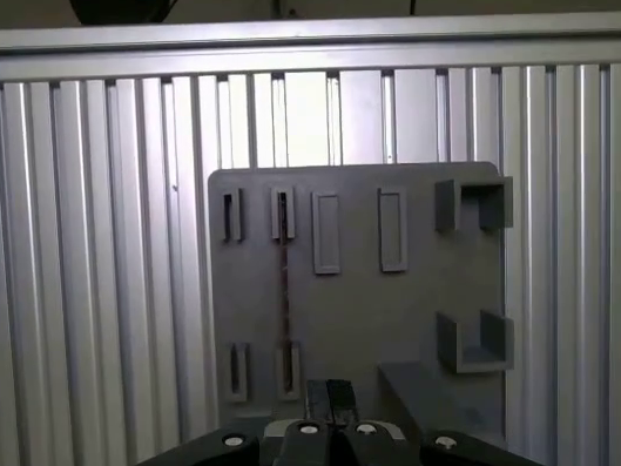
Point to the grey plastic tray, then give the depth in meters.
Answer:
(358, 306), 0.332 meters

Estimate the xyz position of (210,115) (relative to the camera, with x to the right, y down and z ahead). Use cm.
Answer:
(-7.1, -8.3, 33.1)

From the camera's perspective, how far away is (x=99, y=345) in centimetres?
32.7

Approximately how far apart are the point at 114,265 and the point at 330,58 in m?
0.215

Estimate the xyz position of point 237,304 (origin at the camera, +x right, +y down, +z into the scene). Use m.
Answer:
(-0.052, 0.051, 0.326)

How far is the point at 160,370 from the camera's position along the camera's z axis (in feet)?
1.085

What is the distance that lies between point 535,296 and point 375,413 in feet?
0.482

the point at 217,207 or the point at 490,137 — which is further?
the point at 490,137

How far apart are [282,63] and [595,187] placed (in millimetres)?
245

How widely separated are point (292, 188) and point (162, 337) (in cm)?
14.4

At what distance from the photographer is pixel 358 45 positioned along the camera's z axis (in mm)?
338

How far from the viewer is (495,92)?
0.348 meters

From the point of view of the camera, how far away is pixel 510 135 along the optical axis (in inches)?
13.57

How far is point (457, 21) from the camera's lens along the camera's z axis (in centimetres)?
34.0

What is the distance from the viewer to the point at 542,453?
35.0 cm

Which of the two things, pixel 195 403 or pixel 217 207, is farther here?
pixel 195 403

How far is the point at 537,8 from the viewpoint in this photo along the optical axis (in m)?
1.165
